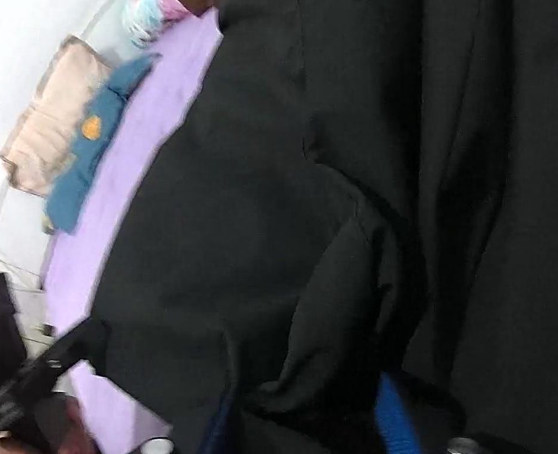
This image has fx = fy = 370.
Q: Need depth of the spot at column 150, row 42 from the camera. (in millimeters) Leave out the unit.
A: 1308
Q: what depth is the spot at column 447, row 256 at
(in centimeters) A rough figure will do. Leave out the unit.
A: 12
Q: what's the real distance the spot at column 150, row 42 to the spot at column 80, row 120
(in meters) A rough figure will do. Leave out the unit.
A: 0.41
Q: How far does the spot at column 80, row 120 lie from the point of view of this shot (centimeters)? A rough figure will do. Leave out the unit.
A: 123
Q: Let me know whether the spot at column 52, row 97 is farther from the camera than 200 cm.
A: No
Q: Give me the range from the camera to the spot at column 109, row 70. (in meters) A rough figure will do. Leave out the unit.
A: 1.28
